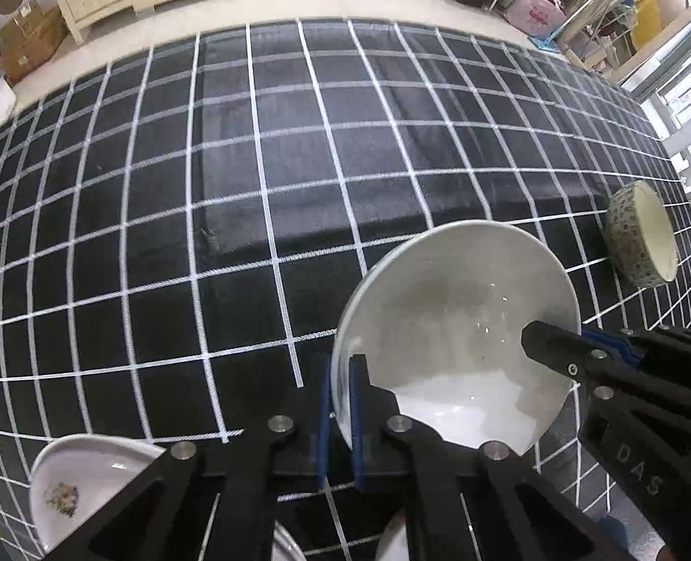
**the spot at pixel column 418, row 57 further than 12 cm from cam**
yes

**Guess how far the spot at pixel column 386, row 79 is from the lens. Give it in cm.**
21.1 cm from the camera.

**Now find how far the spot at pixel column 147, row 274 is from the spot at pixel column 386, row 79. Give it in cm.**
Just about 22.6 cm.

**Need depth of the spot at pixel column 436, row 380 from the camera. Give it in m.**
Somewhere near 0.152 m.

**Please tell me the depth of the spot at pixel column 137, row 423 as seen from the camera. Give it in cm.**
14.3 cm, roughly.

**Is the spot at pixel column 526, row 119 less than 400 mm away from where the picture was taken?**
yes

